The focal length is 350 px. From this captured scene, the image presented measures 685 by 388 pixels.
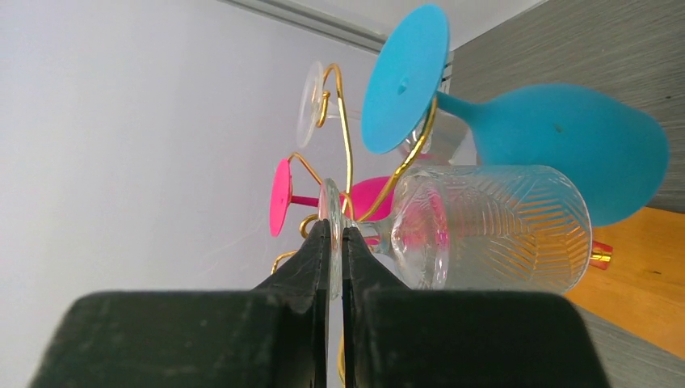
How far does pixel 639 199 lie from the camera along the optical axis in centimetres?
20.0

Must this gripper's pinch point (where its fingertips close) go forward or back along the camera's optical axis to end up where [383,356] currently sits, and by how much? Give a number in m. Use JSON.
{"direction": "back", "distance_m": 0.118}

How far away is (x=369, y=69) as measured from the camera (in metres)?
0.722

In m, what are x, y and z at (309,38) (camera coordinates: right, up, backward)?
(-0.067, 0.302, -0.671)

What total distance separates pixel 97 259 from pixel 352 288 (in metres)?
0.607

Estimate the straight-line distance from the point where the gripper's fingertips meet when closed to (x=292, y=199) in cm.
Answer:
18.1

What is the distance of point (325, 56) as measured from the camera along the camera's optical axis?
68.5 centimetres

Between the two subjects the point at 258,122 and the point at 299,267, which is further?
the point at 258,122

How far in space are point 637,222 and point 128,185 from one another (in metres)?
0.671

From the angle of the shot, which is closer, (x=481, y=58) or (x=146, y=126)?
(x=146, y=126)

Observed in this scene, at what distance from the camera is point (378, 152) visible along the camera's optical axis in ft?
0.569

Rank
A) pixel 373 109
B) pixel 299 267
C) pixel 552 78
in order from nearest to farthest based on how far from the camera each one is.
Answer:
pixel 299 267 → pixel 373 109 → pixel 552 78

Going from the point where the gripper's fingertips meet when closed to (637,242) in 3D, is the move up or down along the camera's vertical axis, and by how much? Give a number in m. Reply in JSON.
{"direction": "down", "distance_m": 0.029}

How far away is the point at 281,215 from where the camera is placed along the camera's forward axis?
0.306 m

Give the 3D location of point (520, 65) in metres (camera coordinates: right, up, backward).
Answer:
(0.268, 0.198, -0.528)

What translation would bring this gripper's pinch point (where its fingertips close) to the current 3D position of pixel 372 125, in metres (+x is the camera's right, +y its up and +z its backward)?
(0.018, 0.055, -0.041)

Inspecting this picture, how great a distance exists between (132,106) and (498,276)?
23.58 inches

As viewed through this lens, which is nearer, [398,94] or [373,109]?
[398,94]

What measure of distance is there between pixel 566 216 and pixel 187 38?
62.5 centimetres

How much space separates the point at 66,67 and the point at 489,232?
634 millimetres

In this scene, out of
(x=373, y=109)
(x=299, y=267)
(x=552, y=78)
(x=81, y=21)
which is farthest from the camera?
(x=81, y=21)

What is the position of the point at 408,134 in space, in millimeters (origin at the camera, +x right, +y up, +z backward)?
(28, 26, -152)

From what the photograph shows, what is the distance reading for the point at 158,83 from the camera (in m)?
0.567

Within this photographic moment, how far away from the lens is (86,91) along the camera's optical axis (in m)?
0.526

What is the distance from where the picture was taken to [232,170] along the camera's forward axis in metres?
0.620

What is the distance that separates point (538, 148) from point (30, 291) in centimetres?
67.2

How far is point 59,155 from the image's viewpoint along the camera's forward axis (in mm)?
516
